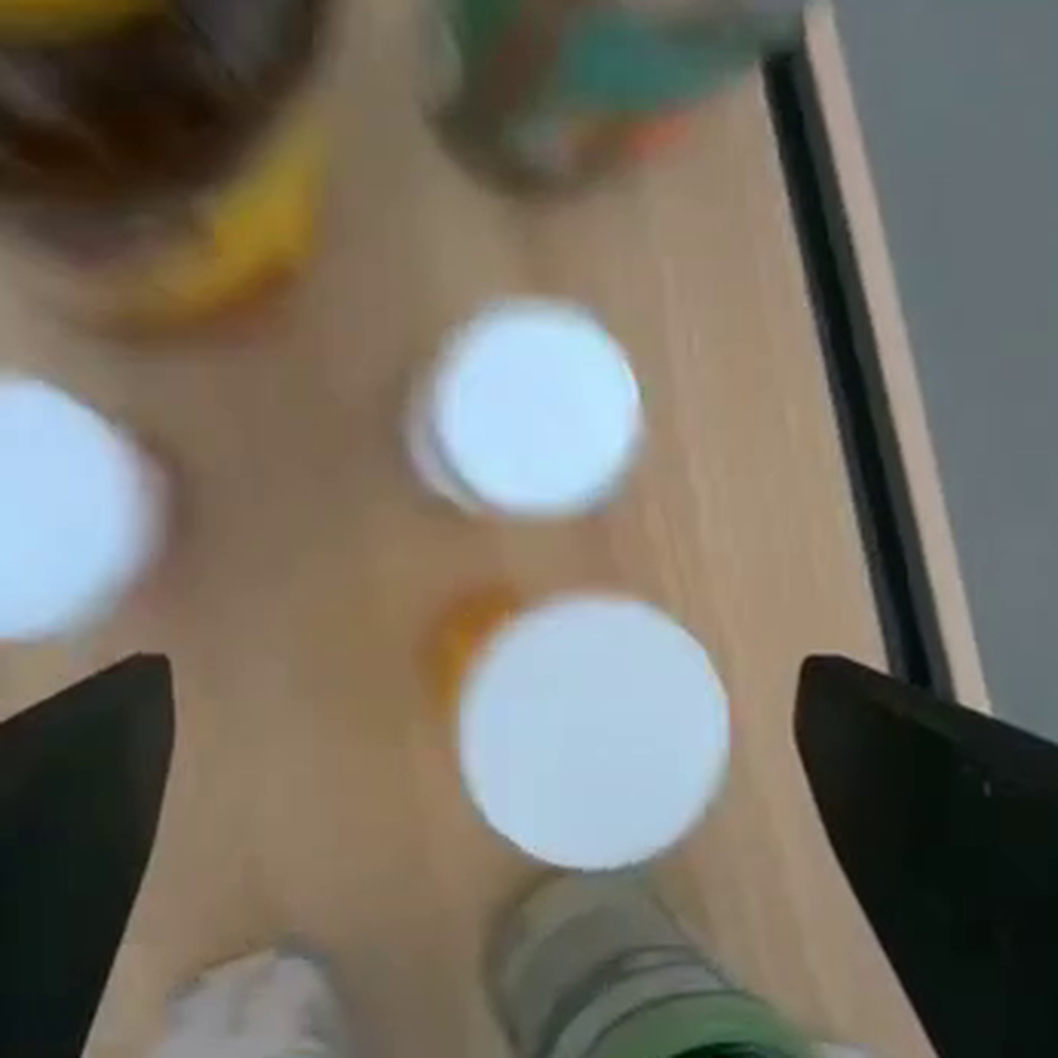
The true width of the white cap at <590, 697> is 4.3 centimeters.
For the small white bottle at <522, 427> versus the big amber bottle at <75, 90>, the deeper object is the small white bottle.
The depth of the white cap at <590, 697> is 15.8 centimeters.
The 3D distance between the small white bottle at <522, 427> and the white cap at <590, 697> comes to 4.4 centimeters.
